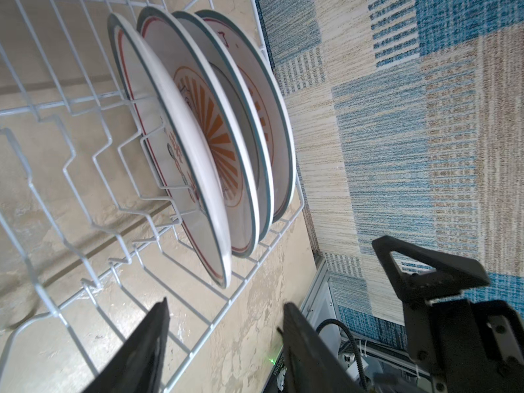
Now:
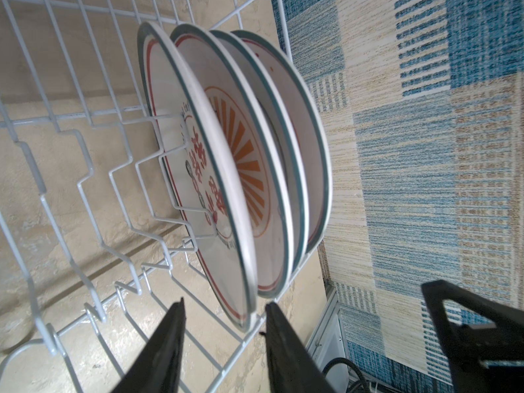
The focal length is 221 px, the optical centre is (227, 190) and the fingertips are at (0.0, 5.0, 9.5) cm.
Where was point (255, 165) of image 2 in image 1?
[226, 138]
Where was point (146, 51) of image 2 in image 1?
[118, 40]
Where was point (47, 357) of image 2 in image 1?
[51, 330]
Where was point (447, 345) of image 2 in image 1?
[400, 291]
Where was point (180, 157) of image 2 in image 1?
[161, 139]
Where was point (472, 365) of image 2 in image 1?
[419, 304]
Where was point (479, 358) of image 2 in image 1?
[424, 298]
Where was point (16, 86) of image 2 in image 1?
out of view
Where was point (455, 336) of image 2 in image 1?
[405, 282]
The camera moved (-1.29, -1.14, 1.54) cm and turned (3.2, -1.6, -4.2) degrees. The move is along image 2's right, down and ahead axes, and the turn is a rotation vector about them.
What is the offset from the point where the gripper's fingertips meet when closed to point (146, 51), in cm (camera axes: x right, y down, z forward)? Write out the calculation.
In image 1: (118, 40)
Lens distortion: small
With the camera's turn undone = (118, 40) rotated by (-3.2, 1.6, 4.2) degrees = (140, 52)
Disparity in x = 140 − 146 = -6 px, too small to triangulate
Depth by eye ≈ 14.9 cm
Right of the camera ≈ -5.4 cm
Down from the camera ≈ -8.7 cm
From the fingertips = (right, down, depth) − fingertips = (-5.4, -8.7, 14.9) − (0.0, 5.0, 9.5) = (-5.4, -13.7, 5.4) cm
Between the fingers? no
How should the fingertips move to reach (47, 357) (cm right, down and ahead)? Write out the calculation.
In image 1: (51, 330)
Lens distortion: small
With the camera's turn undone = (51, 330) rotated by (-3.2, 1.6, 4.2) degrees = (45, 331)
Disparity in y = 331 − 357 = -26 px
Pixels from centre = 331 − 190 = 141 px
Depth = (focal length × move down − pixels from centre × move ahead) ÷ disparity = (221 × (-1.14) − 141 × 1.54) ÷ (-26) = (-251.94 − 217.14) ÷ (-26) = -469.08 ÷ (-26) = 18.0 cm
Right of the camera ≈ -14.7 cm
Down from the camera ≈ 12.8 cm
From the fingertips = (right, down, depth) − fingertips = (-14.7, 12.8, 18.0) − (0.0, 5.0, 9.5) = (-14.7, 7.8, 8.5) cm
Between the fingers? no
